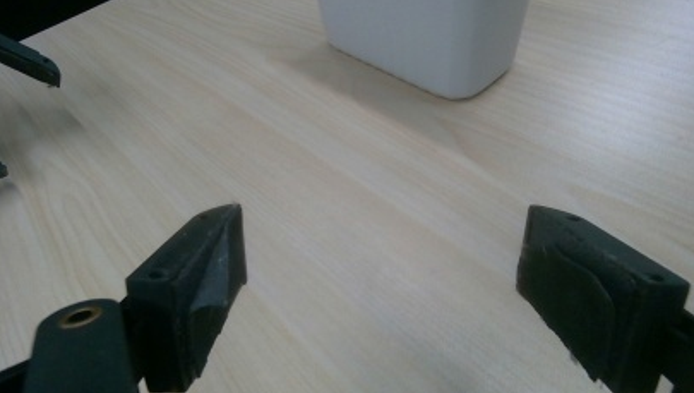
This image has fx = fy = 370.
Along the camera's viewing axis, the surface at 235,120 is 26.3 cm out.
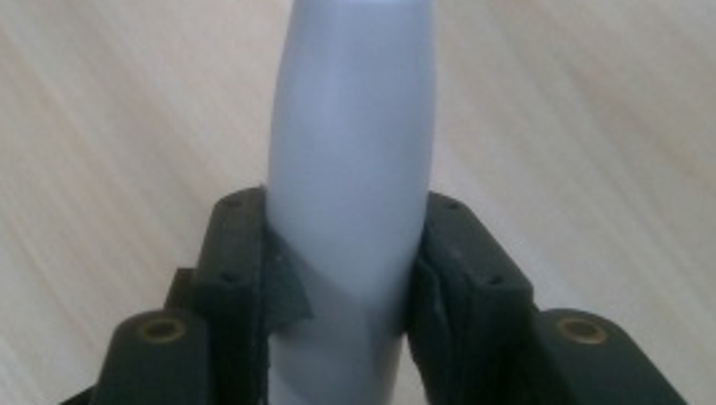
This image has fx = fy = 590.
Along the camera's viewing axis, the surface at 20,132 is 18.1 cm out.
